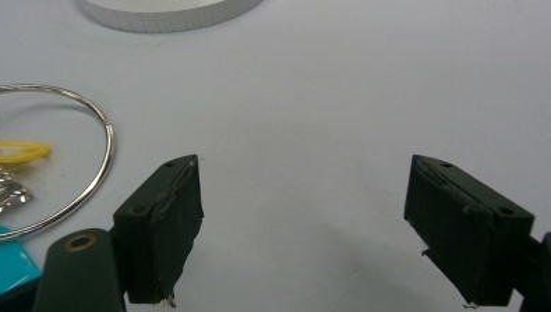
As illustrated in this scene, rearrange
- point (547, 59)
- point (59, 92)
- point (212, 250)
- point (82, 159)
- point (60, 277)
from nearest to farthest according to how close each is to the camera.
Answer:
point (60, 277) → point (212, 250) → point (82, 159) → point (59, 92) → point (547, 59)

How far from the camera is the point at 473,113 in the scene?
0.570ft

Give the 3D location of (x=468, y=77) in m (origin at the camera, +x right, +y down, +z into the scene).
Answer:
(0.124, -0.051, 0.193)

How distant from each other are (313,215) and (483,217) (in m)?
0.077

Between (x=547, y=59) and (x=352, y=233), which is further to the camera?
(x=547, y=59)

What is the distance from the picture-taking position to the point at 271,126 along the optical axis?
167mm

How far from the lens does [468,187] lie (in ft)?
0.239

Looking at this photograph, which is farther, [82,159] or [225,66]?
[225,66]

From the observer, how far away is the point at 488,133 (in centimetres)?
16.5

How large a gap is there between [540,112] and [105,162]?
241mm

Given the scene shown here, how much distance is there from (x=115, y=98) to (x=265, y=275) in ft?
0.449

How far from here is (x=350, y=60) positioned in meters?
0.202

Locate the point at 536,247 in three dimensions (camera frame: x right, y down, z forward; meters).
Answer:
(0.055, 0.019, 0.063)

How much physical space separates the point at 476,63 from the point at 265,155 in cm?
16.0

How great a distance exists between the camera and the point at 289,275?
120 millimetres

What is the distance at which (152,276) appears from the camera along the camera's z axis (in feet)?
0.217

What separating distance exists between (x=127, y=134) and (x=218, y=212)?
2.80 inches

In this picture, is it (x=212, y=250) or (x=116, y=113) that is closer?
(x=212, y=250)

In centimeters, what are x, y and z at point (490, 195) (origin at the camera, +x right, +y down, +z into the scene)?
(5.0, 0.9, 6.9)

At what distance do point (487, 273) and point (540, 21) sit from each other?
10.50 inches

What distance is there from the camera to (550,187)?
14.4 cm

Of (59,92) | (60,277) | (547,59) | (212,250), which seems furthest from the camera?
(547,59)

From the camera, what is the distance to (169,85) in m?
0.187
